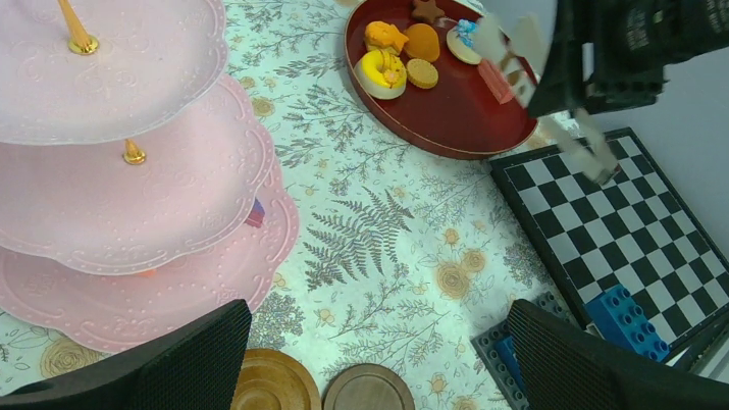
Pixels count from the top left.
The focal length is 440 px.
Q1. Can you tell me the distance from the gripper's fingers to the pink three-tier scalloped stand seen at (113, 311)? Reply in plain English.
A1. The straight-line distance between the gripper tips and the pink three-tier scalloped stand seen at (113, 311) is 318 mm.

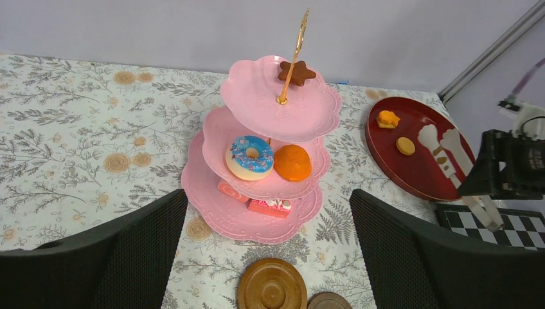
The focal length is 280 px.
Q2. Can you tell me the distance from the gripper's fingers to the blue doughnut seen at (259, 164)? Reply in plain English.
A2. The straight-line distance between the gripper tips and the blue doughnut seen at (259, 164) is 228 mm.

